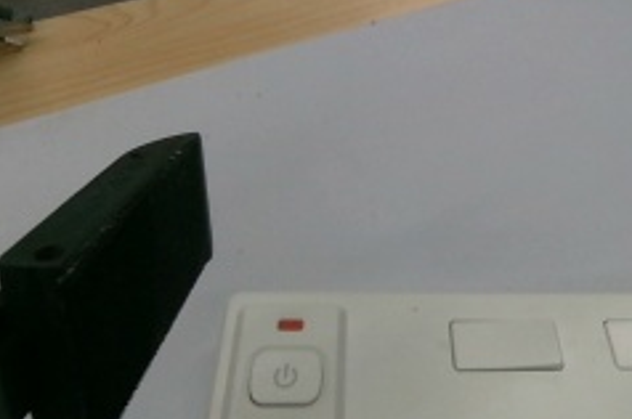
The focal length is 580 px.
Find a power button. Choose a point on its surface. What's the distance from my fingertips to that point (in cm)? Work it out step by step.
Where the fingertips would meet: pixel (440, 163), depth ≈ 11.4 cm
Power button: pixel (285, 369), depth ≈ 14.5 cm
Forward = object depth - fingertip depth = 14.5 - 11.4 = 3.1 cm
Right of the fingertips ≈ -3.6 cm
Down from the fingertips ≈ 5.4 cm
Total distance = sqrt(forward^2 + right^2 + down^2) = sqrt(3.1^2 + (-3.6)^2 + 5.4^2) = 7.2 cm
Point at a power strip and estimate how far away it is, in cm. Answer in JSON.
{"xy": [450, 369], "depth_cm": 15.0}
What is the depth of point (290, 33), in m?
0.312
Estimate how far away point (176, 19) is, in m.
0.313
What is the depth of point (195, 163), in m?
0.092
